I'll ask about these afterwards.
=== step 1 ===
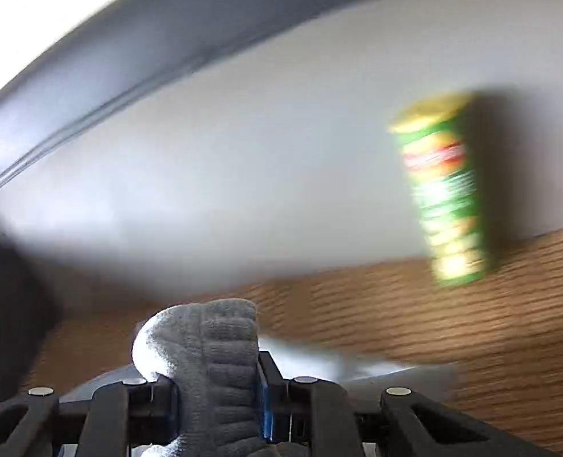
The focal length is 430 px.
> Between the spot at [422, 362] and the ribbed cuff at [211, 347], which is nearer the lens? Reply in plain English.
The ribbed cuff at [211, 347] is closest.
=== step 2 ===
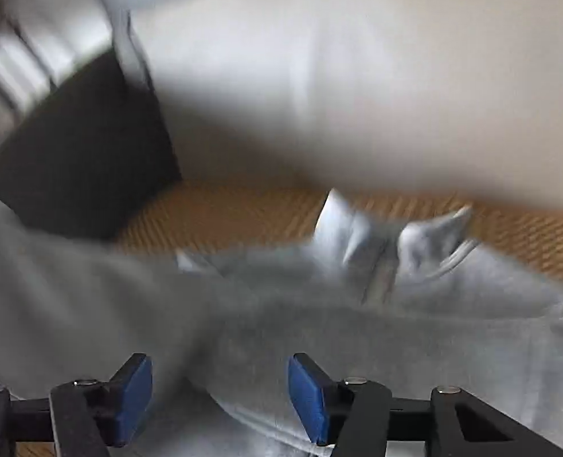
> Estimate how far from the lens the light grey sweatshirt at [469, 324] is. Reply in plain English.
33cm, roughly.
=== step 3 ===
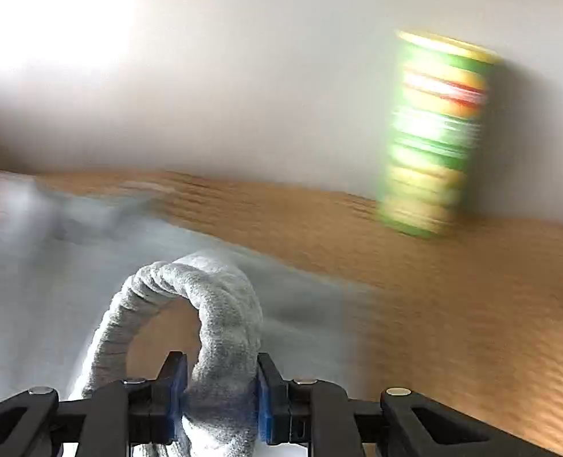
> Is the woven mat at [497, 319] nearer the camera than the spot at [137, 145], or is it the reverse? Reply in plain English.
Pretty sure it's the woven mat at [497, 319].
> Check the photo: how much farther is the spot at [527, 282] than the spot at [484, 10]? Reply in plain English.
by 9cm
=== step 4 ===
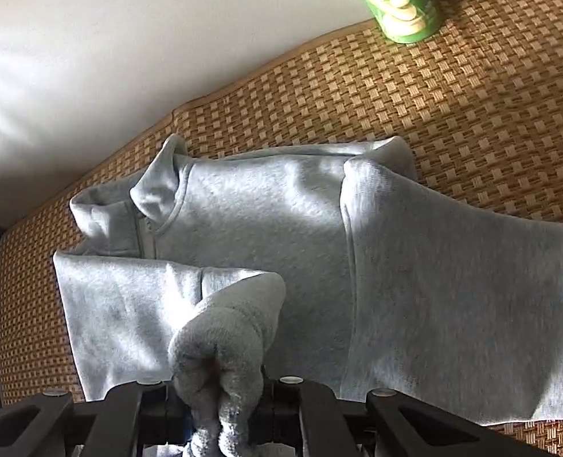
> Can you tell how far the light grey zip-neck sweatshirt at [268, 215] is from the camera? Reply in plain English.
About 39cm from the camera.
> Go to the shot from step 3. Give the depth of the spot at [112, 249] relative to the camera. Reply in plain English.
36cm, roughly.
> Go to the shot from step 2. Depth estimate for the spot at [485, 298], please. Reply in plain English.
Maybe 37cm.
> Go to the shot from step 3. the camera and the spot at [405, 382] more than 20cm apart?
yep
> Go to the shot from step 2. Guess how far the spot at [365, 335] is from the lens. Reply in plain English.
That's 36cm.
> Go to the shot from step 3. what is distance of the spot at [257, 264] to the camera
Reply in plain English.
Estimated at 38cm.
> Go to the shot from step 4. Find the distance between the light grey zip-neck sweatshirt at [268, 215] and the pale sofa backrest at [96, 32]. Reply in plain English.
About 26cm, straight-line.
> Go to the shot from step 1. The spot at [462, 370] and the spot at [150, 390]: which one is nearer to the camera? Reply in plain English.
That would be the spot at [150, 390].
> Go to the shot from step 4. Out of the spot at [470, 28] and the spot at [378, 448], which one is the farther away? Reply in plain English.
The spot at [470, 28] lies farther out.
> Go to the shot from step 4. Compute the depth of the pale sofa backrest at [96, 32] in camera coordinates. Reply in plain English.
It's roughly 38cm from the lens.
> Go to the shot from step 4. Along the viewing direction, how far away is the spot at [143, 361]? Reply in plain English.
I'd say 39cm.
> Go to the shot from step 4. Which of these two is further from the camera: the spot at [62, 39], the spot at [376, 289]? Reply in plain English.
The spot at [62, 39] sits farther back.
